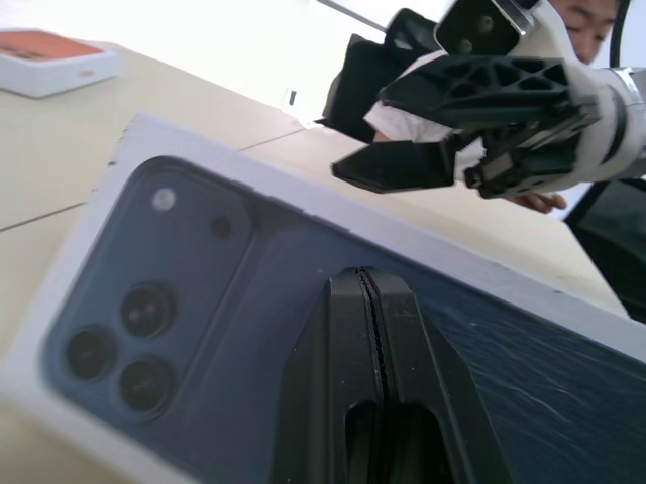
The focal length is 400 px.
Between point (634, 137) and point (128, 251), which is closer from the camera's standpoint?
point (128, 251)

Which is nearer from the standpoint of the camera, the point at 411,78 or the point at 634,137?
the point at 411,78

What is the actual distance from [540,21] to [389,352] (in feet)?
0.67

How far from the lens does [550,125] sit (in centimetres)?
16.5

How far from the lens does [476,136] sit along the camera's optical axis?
19.6 cm

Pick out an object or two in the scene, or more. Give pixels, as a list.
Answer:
- person [590,21]

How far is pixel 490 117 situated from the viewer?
15.0cm

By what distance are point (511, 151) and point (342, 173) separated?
0.258 ft

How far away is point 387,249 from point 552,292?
0.147ft

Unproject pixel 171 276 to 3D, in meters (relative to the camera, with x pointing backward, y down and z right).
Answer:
(-0.120, 0.010, -0.046)

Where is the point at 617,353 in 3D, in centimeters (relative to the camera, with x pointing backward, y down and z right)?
(-10.2, 2.8, 7.6)

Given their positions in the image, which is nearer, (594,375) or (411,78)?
(594,375)

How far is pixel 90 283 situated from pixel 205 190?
4.5 centimetres

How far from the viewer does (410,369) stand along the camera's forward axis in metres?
0.06

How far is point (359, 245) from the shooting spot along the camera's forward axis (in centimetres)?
11.2

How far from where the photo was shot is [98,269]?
0.12 meters

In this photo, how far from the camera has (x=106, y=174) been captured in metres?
0.12

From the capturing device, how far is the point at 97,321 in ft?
0.40
